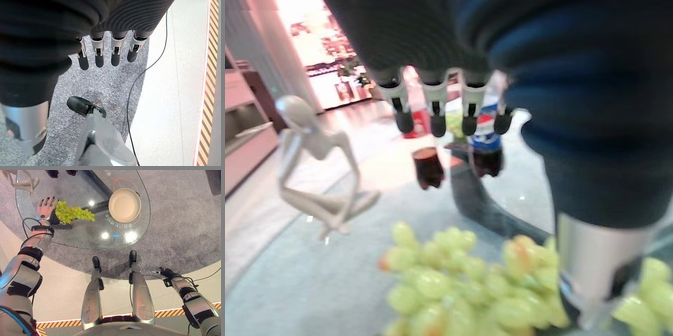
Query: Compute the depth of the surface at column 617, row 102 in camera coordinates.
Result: 3.9cm
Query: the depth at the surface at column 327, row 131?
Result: 34.3cm
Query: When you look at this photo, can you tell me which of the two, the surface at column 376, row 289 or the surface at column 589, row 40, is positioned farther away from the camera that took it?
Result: The surface at column 376, row 289
